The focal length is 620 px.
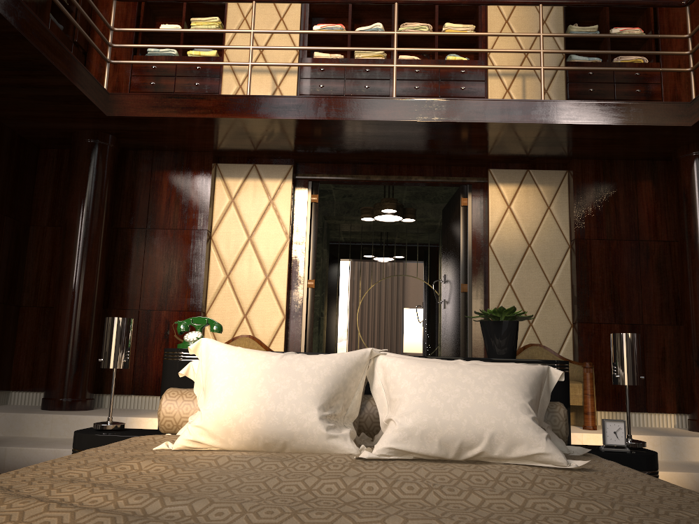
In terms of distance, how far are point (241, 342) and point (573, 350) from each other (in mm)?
2395

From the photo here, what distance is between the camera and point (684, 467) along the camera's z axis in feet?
10.9

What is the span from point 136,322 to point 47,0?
7.92 ft

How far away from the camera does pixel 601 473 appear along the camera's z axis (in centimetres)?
146

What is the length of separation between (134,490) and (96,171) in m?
3.75

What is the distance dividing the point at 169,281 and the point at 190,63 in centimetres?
155

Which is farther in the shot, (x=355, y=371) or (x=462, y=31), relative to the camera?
(x=462, y=31)

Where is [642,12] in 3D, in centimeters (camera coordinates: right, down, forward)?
(244, -207, 516)

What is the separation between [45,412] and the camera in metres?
3.91

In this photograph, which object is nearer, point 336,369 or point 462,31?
point 336,369

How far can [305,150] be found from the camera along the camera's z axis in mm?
4621

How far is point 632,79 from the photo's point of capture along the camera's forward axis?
16.0 feet

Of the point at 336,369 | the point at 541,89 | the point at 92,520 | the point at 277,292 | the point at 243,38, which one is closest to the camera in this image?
the point at 92,520

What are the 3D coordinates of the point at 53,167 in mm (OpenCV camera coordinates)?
(-2262, -722, 4749)

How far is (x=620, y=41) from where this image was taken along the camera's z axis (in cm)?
510

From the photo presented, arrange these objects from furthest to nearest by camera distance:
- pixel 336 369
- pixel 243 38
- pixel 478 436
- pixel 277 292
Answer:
pixel 243 38 → pixel 277 292 → pixel 336 369 → pixel 478 436

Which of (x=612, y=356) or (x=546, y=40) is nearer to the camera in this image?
(x=612, y=356)

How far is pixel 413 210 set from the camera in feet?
18.5

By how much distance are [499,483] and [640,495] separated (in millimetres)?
268

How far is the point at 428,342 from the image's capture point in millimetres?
6411

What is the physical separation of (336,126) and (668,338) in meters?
2.75

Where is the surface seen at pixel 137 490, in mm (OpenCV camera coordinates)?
(-351, 378, 1027)

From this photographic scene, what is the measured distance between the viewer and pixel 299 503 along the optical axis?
104 centimetres
